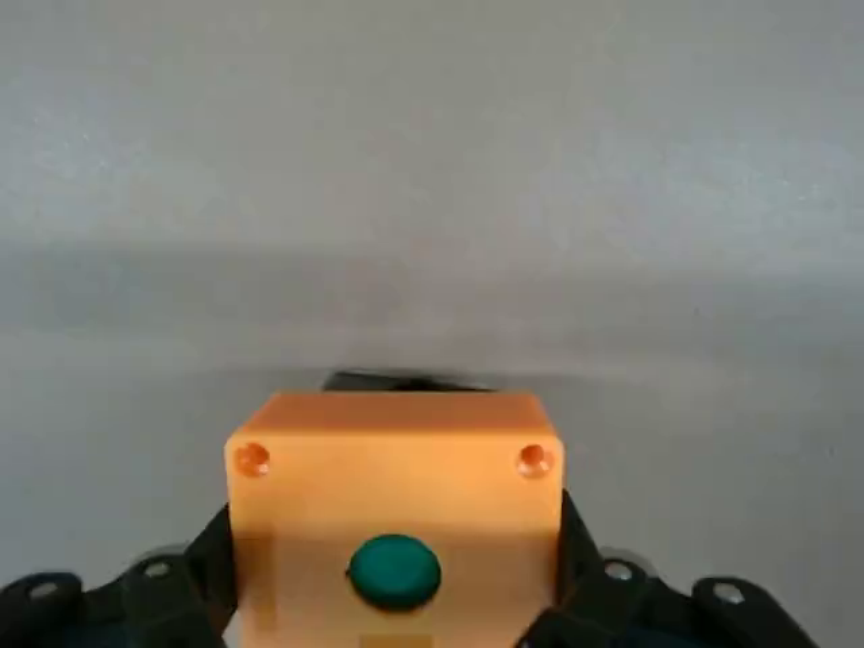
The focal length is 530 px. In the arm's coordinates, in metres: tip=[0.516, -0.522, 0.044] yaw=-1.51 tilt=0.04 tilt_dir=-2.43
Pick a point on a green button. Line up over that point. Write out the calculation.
Green button: pixel (392, 570)
Spot straight below the gripper: (406, 501)
Offset right in the image: about -0.002 m
Offset up in the image: about 0.001 m
Image right, in the arm's axes = (cos(yaw), sin(yaw)) = (cos(-1.51), sin(-1.51)) = (0.061, -0.998)
Image up, in the arm's axes = (-sin(yaw), cos(yaw)) = (0.998, 0.061)
Move = offset right * image right + offset up * image up = -0.002 * (0.061, -0.998) + 0.001 * (0.998, 0.061) = (0.001, 0.002) m
New position = tip + move = (0.516, -0.522) + (0.001, 0.002) = (0.517, -0.520) m
Distance to move = sqrt(0.001^2 + 0.002^2) = 0.002 m
Lined up before the move (within 0.02 m)? 0.002 < 0.02, so yes
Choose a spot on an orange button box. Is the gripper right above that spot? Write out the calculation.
Orange button box: pixel (394, 474)
Spot straight below the gripper: (406, 501)
Offset right in the image: about -0.001 m
Offset up in the image: about 0.025 m
Image right, in the arm's axes = (cos(yaw), sin(yaw)) = (cos(-1.51), sin(-1.51)) = (0.061, -0.998)
Image up, in the arm's axes = (-sin(yaw), cos(yaw)) = (0.998, 0.061)
Move = offset right * image right + offset up * image up = -0.001 * (0.061, -0.998) + 0.025 * (0.998, 0.061) = (0.025, 0.003) m
New position = tip + move = (0.516, -0.522) + (0.025, 0.003) = (0.541, -0.519) m
Distance to move = sqrt(0.025^2 + 0.003^2) = 0.025 m
Lined up (within 0.02 m)? 0.025 >= 0.02, so no
